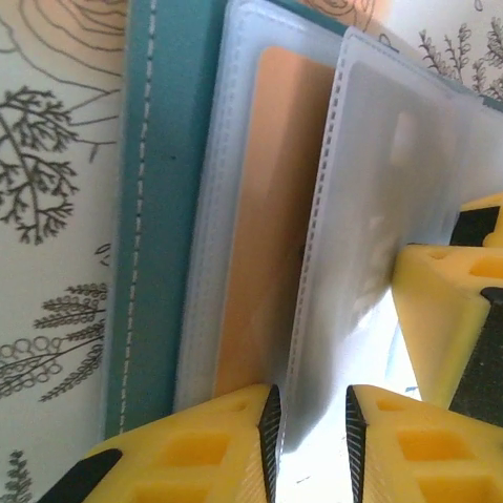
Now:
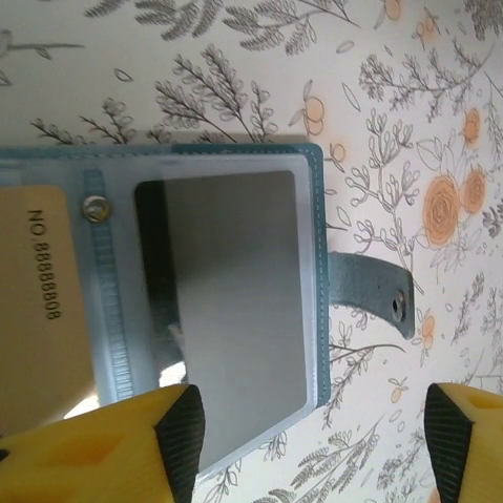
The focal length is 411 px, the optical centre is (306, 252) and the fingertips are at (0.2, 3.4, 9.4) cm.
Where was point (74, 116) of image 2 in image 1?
[442, 33]
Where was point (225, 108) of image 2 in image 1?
out of view
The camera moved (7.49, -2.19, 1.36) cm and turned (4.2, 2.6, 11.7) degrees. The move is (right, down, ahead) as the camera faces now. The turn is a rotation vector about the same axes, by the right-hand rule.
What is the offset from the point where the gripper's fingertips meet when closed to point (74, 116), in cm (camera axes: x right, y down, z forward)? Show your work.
In image 1: (442, 33)
Lens distortion: small
Corrected for the turn = (442, 33) rotated by (-4.2, -2.6, -11.7) degrees = (375, 53)
Parallax in x = 375 − 74 = 301 px
Pixels from centre = 375 − 306 = 69 px
Depth = (focal length × move right − pixels from centre × move ahead) / parallax = (411 × 7.49 − 69 × 1.36) / 301 = (3078.39 − 93.84) / 301 = 2984.55 / 301 = 9.9 cm
Right of the camera = (x − centre x) × depth / focal length = (74 − 306) × 9.9 / 411 = -5.6 cm
Down from the camera = (y − centre y) × depth / focal length = (116 − 252) × 9.9 / 411 = -3.3 cm
From the fingertips = (right, down, depth) − fingertips = (-5.6, -3.3, 9.9) − (0.2, 3.4, 9.4) = (-5.8, -6.7, 0.5) cm
Is that point where the fingertips would close? no
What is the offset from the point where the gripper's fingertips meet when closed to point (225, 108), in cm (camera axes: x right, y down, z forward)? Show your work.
In image 1: out of view, so can't triangulate
Depth by eye ≈ 12.5 cm
Right of the camera = (x − centre x) × depth / focal length = (225 − 306) × 12.5 / 411 = -2.5 cm
Down from the camera = (y − centre y) × depth / focal length = (108 − 252) × 12.5 / 411 = -4.4 cm
From the fingertips = (right, down, depth) − fingertips = (-2.5, -4.4, 12.5) − (0.2, 3.4, 9.4) = (-2.7, -7.8, 3.1) cm
Is that point where the fingertips would close? no
